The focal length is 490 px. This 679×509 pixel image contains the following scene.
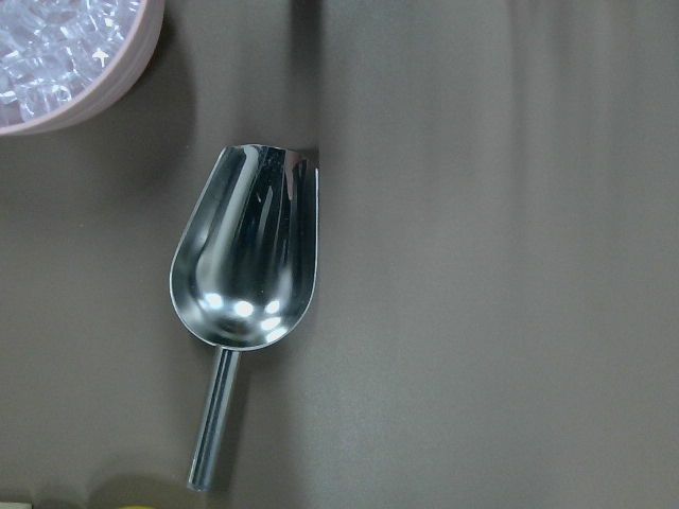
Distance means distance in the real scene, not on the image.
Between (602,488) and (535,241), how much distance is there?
7.82 inches

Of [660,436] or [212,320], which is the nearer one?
[212,320]

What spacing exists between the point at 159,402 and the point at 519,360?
27.5 cm

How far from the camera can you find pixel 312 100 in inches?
14.25

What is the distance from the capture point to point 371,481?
1.234 feet

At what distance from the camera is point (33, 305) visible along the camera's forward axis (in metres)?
0.37

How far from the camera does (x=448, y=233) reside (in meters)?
0.37

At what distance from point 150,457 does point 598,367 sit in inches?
13.73

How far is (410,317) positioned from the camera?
0.37 meters

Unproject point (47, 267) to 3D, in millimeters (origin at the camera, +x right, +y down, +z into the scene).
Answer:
(-221, 11, 369)

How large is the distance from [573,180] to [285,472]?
1.015ft

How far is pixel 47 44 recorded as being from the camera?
31.0cm

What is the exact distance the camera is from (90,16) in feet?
1.02

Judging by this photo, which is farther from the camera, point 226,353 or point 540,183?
point 540,183

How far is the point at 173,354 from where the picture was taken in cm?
37.2

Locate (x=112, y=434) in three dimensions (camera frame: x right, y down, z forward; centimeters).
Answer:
(-17.4, 13.9, 37.4)

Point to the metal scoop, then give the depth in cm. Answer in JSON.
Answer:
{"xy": [246, 264], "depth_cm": 33.5}
